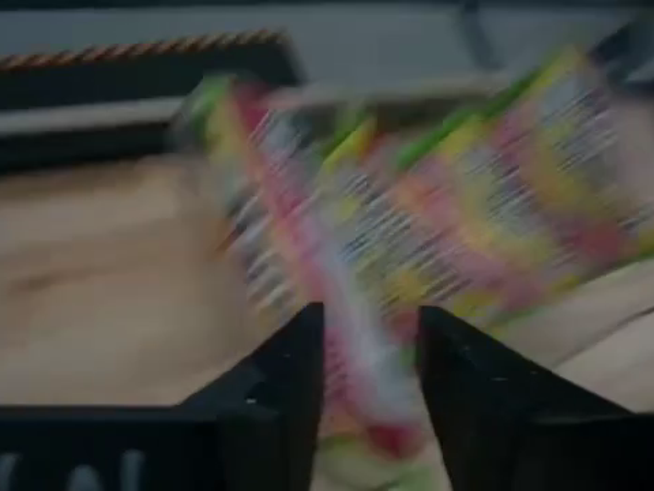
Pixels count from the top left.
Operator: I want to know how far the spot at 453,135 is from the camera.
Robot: 10.8 in
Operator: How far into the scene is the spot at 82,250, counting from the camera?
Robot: 9.7 in
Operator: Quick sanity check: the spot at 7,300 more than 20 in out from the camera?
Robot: no
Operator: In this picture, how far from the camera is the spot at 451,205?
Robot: 9.9 in
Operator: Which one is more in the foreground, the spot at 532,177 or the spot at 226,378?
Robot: the spot at 226,378
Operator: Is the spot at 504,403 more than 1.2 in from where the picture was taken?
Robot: yes
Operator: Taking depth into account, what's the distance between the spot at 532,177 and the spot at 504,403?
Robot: 8.7 in
